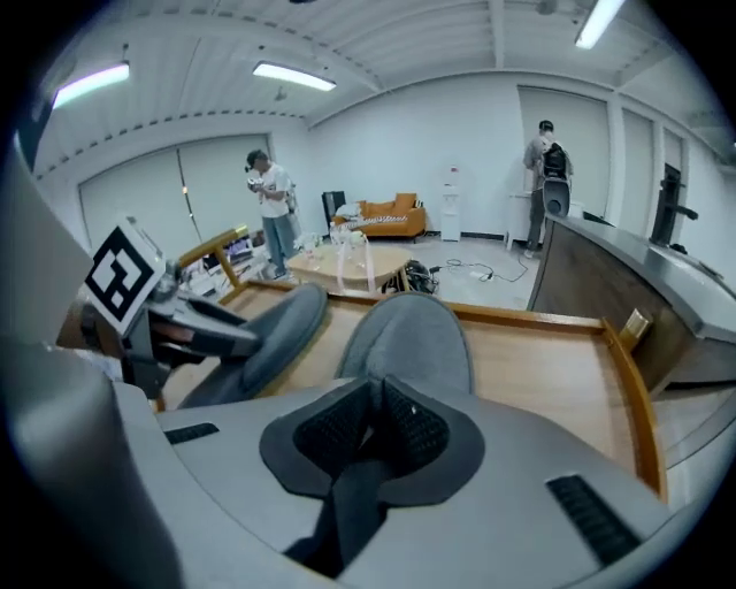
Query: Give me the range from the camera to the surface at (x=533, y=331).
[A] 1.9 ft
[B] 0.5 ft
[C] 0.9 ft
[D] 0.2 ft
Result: [B] 0.5 ft
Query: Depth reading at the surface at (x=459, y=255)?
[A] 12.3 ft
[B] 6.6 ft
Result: [B] 6.6 ft
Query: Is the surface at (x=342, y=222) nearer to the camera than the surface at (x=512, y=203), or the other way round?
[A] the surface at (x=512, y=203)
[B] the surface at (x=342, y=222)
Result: [A] the surface at (x=512, y=203)
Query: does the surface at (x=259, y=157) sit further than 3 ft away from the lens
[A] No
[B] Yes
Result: [B] Yes
